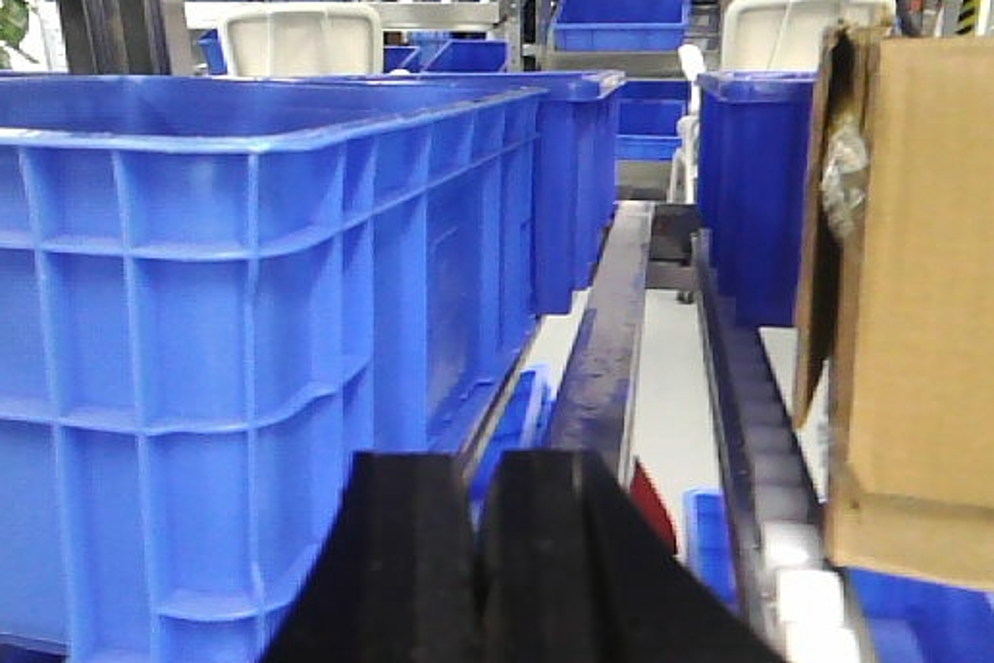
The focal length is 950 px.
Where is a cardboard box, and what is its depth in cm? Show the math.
Location: (946, 301)
Edges: (941, 41), (941, 579)
Size in pixels = 579 - 41 = 538 px
Actual size ≈ 18.4 cm
Distance = focal length * actual size / size in pixels = 950 * 18.4 / 538 = 32.5 cm
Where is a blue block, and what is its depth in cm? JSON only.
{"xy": [147, 311], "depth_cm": 24.9}
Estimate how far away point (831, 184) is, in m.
0.321
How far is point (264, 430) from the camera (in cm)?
26.4
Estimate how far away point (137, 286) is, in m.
0.245
